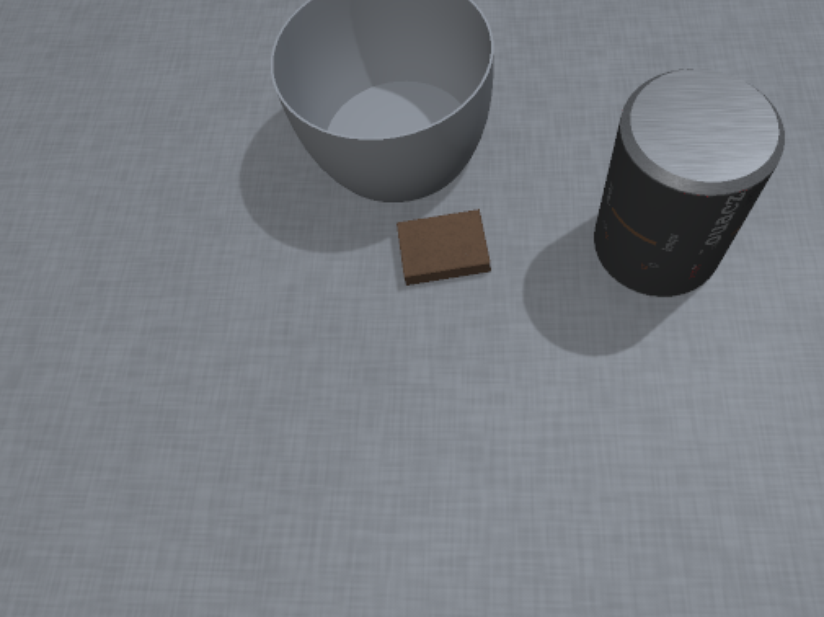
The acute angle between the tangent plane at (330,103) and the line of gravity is 22 deg.
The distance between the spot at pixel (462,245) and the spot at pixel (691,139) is 0.146 meters.
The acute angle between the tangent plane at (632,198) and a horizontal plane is 90 deg.
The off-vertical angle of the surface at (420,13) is 4 deg.
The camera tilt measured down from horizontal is 64 deg.
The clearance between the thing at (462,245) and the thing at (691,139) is 0.063 meters.
